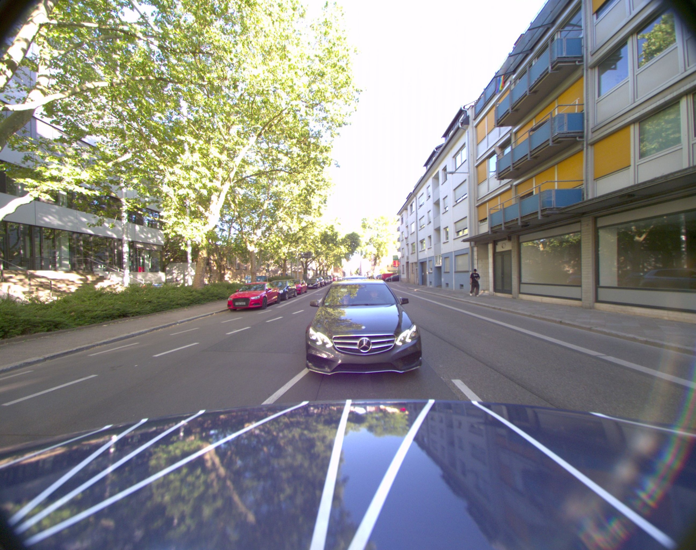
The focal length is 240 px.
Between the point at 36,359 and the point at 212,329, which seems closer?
the point at 36,359

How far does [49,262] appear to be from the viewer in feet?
60.2

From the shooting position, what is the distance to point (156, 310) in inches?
424

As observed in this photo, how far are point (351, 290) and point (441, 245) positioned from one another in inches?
832

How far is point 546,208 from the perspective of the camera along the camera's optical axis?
912 centimetres

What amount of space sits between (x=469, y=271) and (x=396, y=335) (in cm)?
1683

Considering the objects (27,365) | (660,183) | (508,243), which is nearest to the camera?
(27,365)

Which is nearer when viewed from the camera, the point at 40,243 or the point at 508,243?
the point at 508,243

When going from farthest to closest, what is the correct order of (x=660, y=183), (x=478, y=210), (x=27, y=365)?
(x=478, y=210)
(x=660, y=183)
(x=27, y=365)

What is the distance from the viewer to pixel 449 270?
874 inches

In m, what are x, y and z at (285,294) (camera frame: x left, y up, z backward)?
(4.38, -1.17, -16.83)

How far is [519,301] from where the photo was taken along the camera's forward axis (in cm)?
1272

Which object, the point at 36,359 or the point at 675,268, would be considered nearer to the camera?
the point at 36,359

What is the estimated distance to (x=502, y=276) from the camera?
14.3 metres

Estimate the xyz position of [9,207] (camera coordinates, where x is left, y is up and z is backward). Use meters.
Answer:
(9.37, 1.94, -6.74)

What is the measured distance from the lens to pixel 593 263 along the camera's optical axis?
882cm

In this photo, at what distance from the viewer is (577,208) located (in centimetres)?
838

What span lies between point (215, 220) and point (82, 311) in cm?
820

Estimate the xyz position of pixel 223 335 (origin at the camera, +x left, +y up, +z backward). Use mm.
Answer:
(3850, -1769, -7444)

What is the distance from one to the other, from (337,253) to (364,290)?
5761 centimetres

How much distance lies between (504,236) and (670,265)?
8150mm

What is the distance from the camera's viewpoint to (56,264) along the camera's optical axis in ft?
58.9

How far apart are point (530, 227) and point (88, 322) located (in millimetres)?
17630
